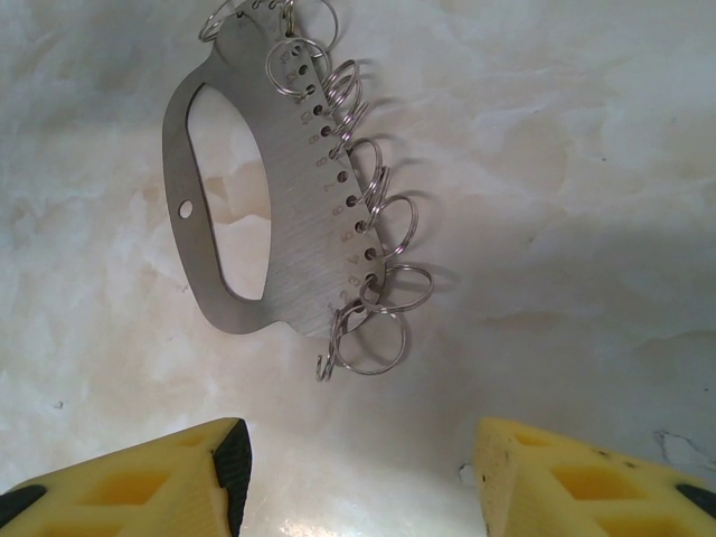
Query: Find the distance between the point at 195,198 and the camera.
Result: I'd estimate 18.5 centimeters.
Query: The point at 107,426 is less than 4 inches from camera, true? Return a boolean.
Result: False
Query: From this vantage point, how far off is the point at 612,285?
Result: It's roughly 11.9 centimeters from the lens.
